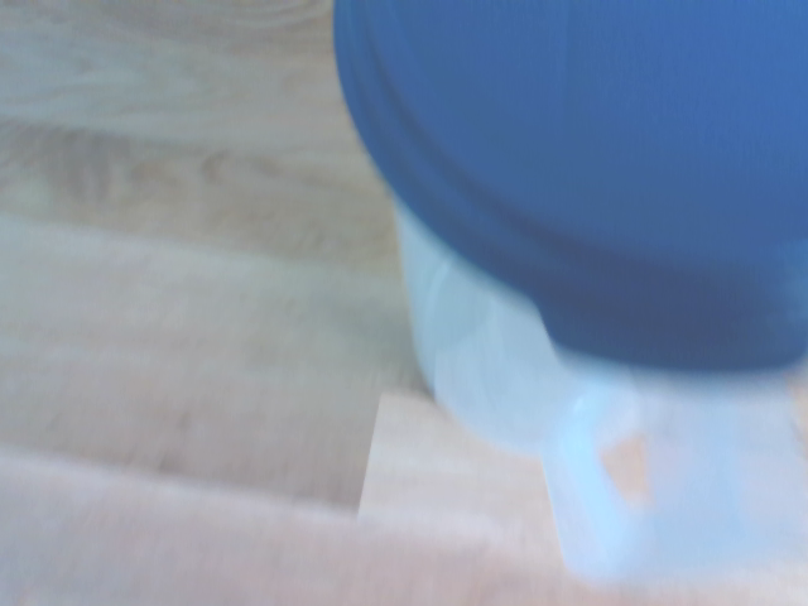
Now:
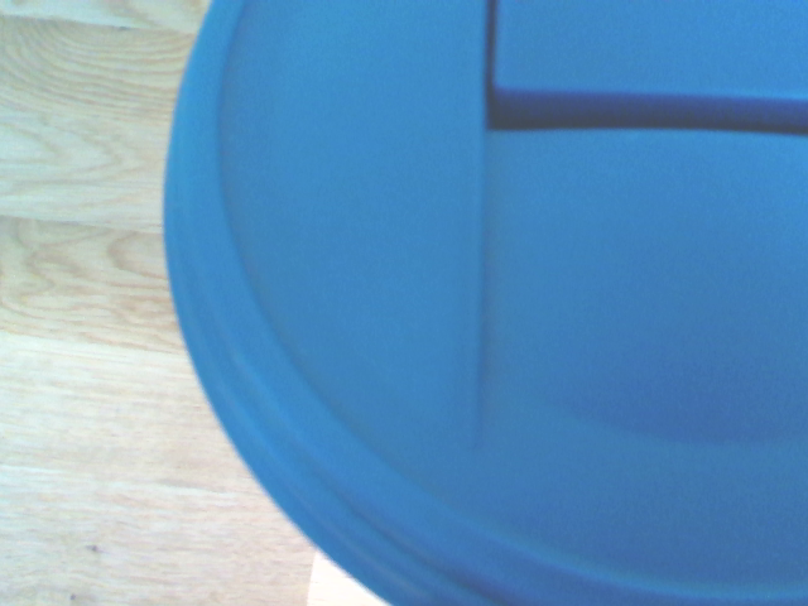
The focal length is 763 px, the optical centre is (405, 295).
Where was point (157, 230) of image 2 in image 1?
[243, 151]
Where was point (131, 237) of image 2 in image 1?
[222, 158]
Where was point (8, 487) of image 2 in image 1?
[107, 368]
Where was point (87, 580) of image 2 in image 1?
[174, 449]
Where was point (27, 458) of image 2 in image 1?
[125, 344]
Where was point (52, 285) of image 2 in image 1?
[151, 197]
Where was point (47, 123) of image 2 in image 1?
[150, 55]
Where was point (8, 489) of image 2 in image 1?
[107, 369]
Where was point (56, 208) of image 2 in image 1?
[156, 130]
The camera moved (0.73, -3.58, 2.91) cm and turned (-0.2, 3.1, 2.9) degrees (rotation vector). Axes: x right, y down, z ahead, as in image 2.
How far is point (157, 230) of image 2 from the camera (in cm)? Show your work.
Match in image 1: (243, 151)
Lens distortion: small
Without the rotation = (243, 151) rotated by (0.2, -3.1, -2.9) degrees = (192, 156)
Parallax in y = 156 - 230 = -74 px
Pixels from centre = 156 - 295 = -139 px
Depth = (focal length * move down - pixels from centre * move ahead) / parallax = (763 * (-3.58) - (-139) * 2.91) / (-74) = (-2731.54 - (-404.49)) / (-74) = -2327.05 / (-74) = 31.4 cm
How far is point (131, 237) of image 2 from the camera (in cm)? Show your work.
Match in image 1: (222, 158)
Lens distortion: small
Without the rotation = (222, 158) rotated by (0.2, -3.1, -2.9) degrees = (171, 164)
Parallax in y = 164 - 237 = -73 px
Pixels from centre = 164 - 295 = -131 px
Depth = (focal length * move down - pixels from centre * move ahead) / parallax = (763 * (-3.58) - (-131) * 2.91) / (-73) = (-2731.54 - (-381.21)) / (-73) = -2350.33 / (-73) = 32.2 cm
